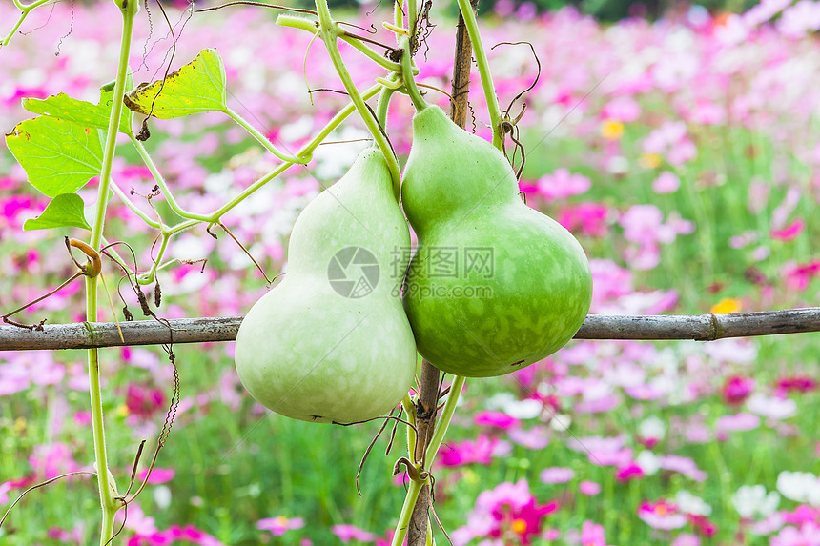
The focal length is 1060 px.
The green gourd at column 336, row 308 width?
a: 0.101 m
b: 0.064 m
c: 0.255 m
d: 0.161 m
a: 0.101 m
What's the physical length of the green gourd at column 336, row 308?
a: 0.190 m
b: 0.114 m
a: 0.190 m
